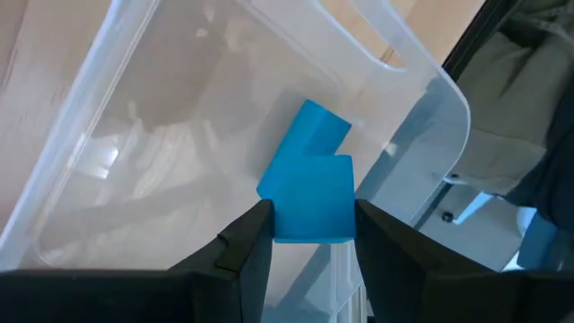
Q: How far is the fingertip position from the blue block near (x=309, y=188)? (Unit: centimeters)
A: 1.2 centimeters
